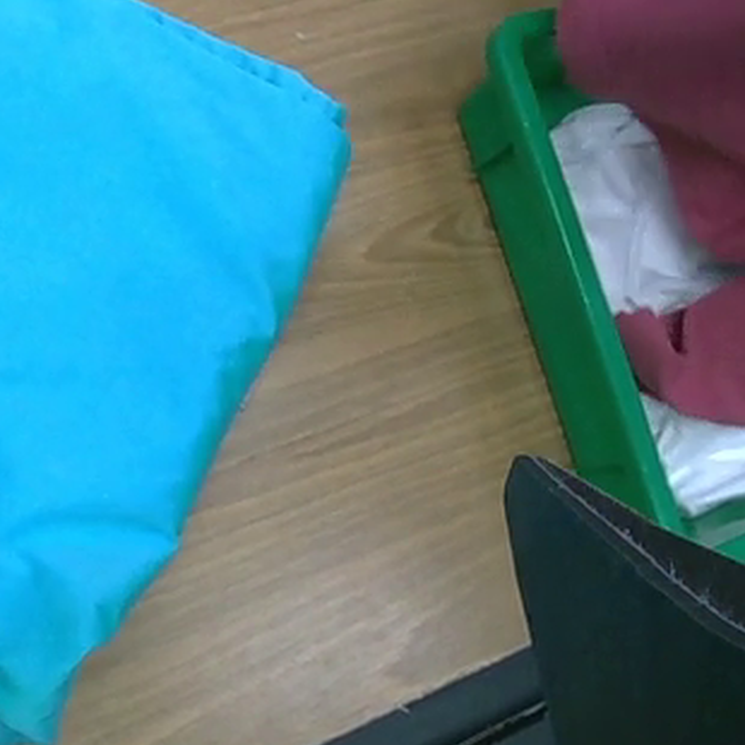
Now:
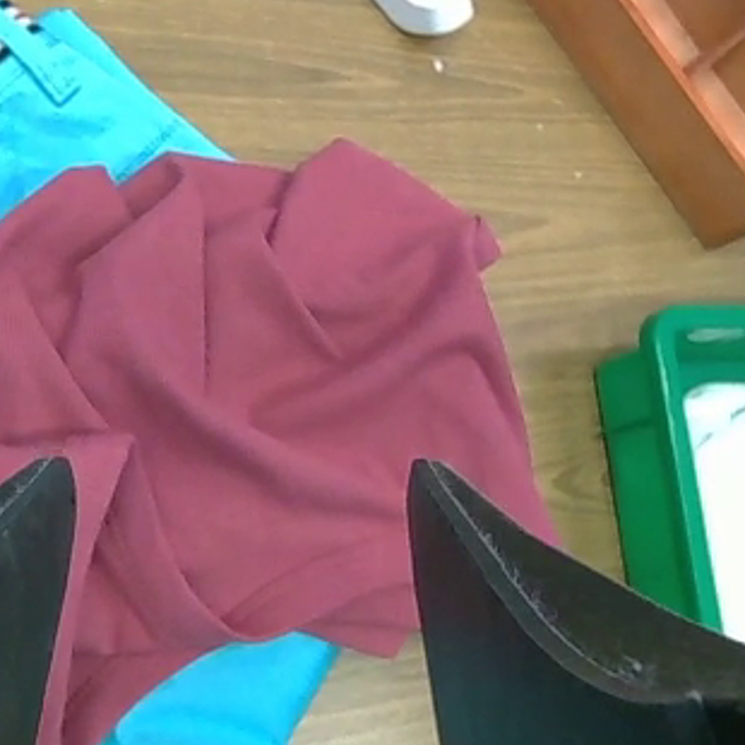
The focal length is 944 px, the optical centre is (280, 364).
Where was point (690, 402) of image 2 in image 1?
[567, 126]
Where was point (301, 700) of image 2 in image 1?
[186, 489]
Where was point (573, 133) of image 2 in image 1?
out of view
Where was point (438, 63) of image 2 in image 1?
out of view
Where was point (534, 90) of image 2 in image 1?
out of view
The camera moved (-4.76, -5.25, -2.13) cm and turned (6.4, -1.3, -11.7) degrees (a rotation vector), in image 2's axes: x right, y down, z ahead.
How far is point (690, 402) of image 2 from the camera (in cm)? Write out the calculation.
Match in image 1: (567, 126)
Lens distortion: small
With the camera's turn undone = (567, 126) rotated by (-6.4, 1.3, 11.7) degrees = (616, 297)
Shift in y = 297 - 402 = -105 px
Pixels from centre = 297 - 364 = -67 px
Depth = (focal length * move down - pixels from centre * move ahead) / shift = (944 * (-5.25) - (-67) * (-2.13)) / (-105) = (-4956 - 142.71) / (-105) = -5098.71 / (-105) = 48.6 cm
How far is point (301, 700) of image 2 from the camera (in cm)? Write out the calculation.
Match in image 1: (186, 489)
Lens distortion: small
With the camera's turn undone = (186, 489) rotated by (-6.4, 1.3, 11.7) degrees = (171, 577)
Shift in x = 171 - 301 = -130 px
Pixels from centre = 171 - 280 = -109 px
Depth = (focal length * move right - pixels from centre * move ahead) / shift = (944 * (-4.76) - (-109) * (-2.13)) / (-130) = (-4493.44 - 232.17) / (-130) = -4725.61 / (-130) = 36.4 cm
